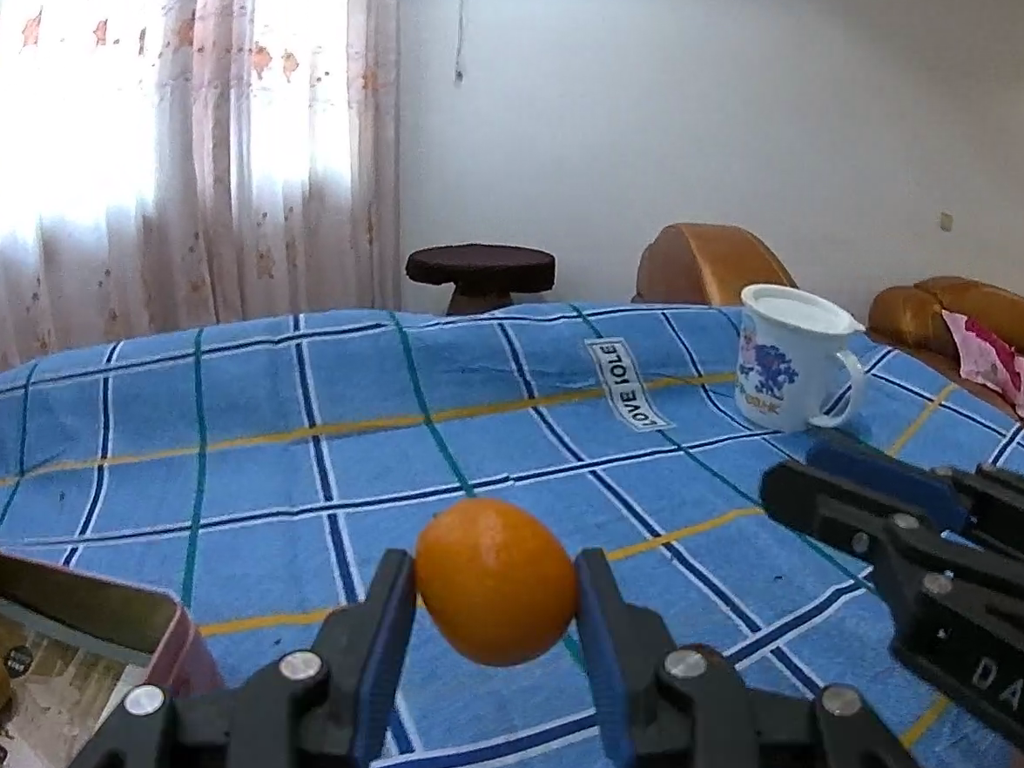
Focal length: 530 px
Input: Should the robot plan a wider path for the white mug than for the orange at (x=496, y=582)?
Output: yes
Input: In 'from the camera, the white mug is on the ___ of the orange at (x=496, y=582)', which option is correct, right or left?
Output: right
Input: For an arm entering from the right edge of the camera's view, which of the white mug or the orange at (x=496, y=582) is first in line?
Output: the white mug
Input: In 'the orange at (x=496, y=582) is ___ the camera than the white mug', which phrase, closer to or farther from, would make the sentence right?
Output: closer to
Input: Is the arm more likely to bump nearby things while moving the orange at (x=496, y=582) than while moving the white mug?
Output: no
